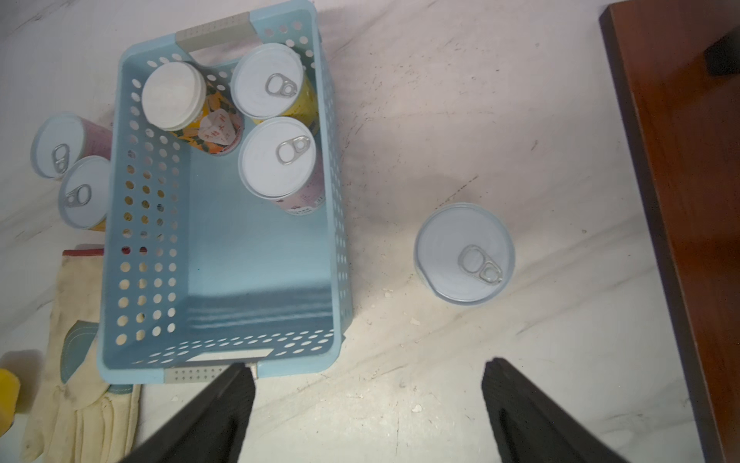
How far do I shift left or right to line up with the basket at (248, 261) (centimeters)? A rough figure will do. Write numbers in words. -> left: fourteen centimetres
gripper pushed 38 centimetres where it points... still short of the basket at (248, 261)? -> no
